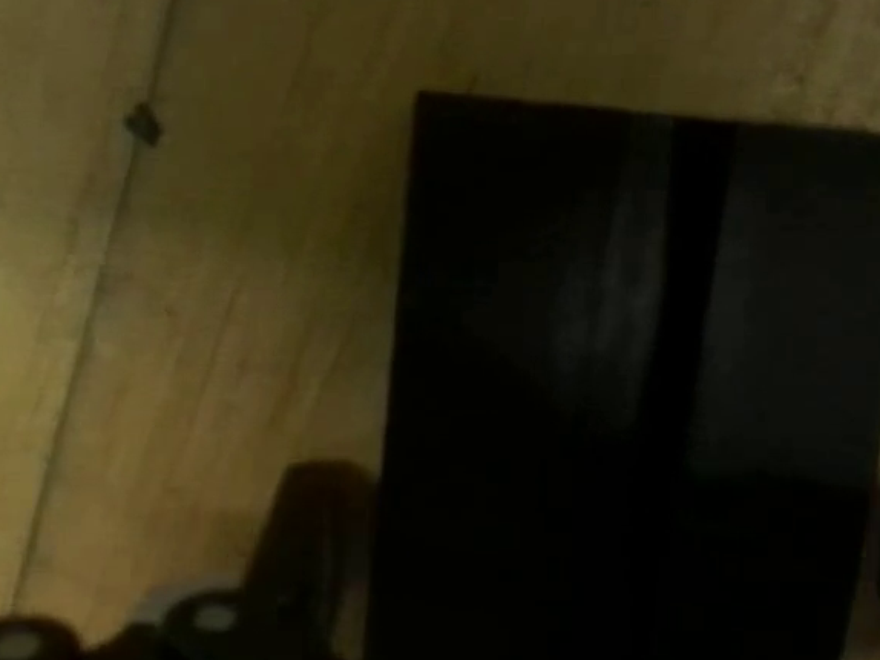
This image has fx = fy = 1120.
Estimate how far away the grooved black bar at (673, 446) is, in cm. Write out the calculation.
Physical span ≈ 6.5 cm
Opposite edges: (388, 419), (876, 466)
Span in pixels = √((876 - 388)² + (466 - 419)²) = 490 px
Distance from the camera = focal length × physical span / span in pixels = 1120 × 6.5 / 490 = 14.9 cm
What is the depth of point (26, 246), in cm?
14.8
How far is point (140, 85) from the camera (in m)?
0.144
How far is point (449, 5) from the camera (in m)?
0.142
